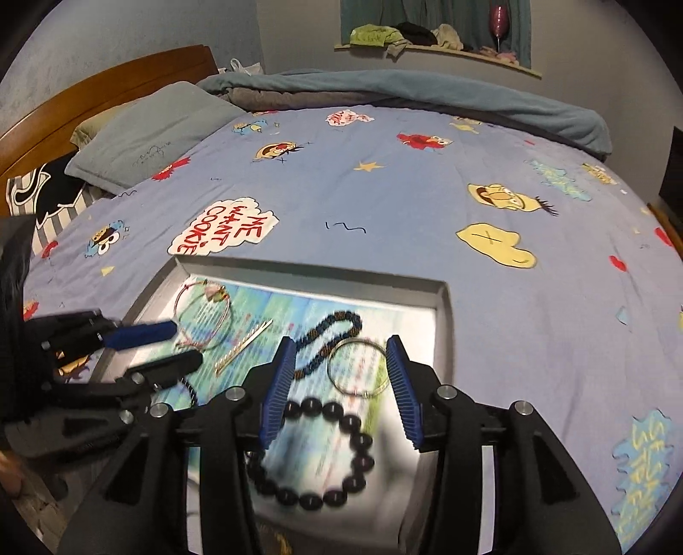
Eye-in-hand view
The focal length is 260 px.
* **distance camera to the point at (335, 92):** 81.7 centimeters.
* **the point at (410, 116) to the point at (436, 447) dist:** 89.1 centimeters.
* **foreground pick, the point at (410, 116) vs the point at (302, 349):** The point at (302, 349).
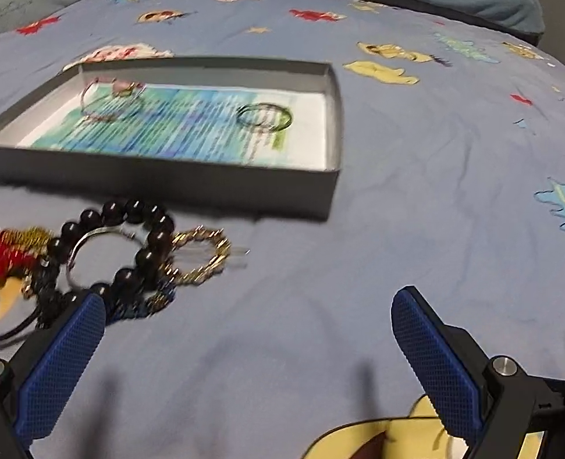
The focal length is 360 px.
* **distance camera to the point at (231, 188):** 20.4 centimeters.
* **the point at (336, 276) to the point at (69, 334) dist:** 13.0 centimeters.
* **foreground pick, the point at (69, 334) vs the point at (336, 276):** The point at (69, 334).
